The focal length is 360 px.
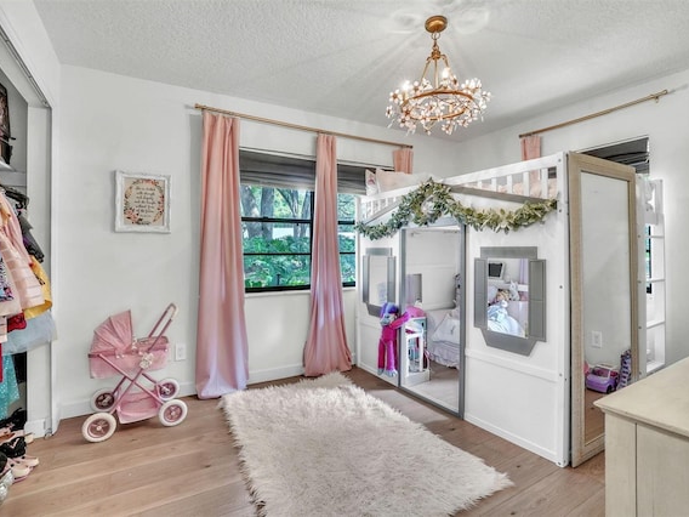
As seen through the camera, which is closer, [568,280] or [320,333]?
[568,280]

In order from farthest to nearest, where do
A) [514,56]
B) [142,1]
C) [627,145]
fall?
[627,145], [514,56], [142,1]

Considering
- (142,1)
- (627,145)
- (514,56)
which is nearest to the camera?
(142,1)

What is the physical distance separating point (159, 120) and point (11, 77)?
103 cm

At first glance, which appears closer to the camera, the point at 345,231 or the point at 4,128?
the point at 4,128

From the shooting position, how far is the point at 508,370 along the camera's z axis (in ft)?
7.83

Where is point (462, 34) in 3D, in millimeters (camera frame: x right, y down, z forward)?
(775, -1465, 2373)

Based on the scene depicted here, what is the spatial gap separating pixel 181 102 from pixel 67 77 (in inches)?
31.1

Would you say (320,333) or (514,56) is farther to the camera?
(320,333)

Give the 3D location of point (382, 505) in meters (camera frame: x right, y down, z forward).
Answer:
(0.19, 1.19, 1.75)

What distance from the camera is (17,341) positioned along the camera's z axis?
6.60ft

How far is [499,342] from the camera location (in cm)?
244

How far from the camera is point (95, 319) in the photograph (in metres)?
2.84

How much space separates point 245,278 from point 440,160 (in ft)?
9.39

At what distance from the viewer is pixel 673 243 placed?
286cm

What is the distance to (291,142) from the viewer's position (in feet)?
11.8

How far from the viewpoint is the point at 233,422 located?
102 inches

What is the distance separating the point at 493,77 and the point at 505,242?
4.87 feet

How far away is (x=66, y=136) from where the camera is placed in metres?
2.75

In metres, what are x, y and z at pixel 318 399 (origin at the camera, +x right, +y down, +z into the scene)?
(-0.21, 1.15, 2.94)

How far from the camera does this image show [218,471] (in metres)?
2.08

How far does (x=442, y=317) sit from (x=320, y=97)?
2.42m

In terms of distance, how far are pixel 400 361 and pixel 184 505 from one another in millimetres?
1968
